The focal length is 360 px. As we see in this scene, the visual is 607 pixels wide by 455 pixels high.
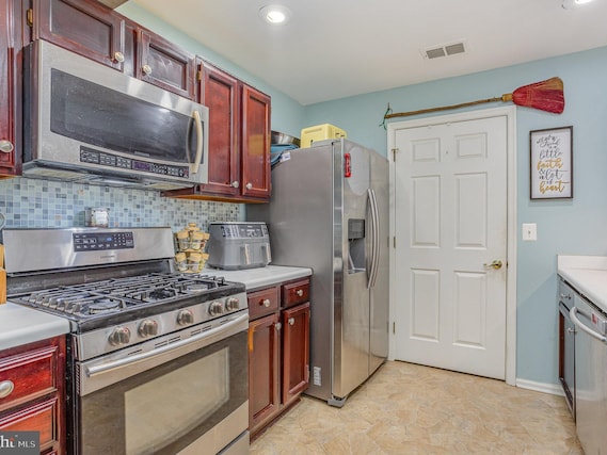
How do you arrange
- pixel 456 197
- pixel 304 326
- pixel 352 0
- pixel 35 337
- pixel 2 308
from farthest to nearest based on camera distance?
pixel 456 197
pixel 304 326
pixel 352 0
pixel 2 308
pixel 35 337

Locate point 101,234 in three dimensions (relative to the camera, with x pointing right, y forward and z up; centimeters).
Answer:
(-99, 177, -4)

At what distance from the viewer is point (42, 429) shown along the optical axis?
1046 mm

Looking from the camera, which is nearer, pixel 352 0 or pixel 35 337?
pixel 35 337

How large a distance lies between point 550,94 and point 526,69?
0.27 meters

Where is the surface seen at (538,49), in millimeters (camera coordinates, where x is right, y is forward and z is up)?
(1618, 2452, 1229)

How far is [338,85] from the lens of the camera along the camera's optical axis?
310 centimetres

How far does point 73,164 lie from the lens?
139 cm

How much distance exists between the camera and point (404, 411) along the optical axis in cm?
229

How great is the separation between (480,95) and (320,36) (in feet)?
4.57

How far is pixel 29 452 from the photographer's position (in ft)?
3.32

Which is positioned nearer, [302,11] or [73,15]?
[73,15]

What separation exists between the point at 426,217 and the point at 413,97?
3.43 feet

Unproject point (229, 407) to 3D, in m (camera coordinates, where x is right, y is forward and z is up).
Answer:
(-0.34, 1.66, -0.83)

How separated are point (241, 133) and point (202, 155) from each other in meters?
0.46

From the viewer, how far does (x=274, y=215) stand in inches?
102

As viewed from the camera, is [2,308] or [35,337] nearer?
[35,337]

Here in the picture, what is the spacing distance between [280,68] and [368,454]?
264 cm

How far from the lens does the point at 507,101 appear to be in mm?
2691

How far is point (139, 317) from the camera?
126 cm

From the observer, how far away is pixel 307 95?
3339 millimetres

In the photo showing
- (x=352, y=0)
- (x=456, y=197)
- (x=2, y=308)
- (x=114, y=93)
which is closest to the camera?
(x=2, y=308)

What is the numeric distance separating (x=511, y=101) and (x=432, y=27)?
96cm
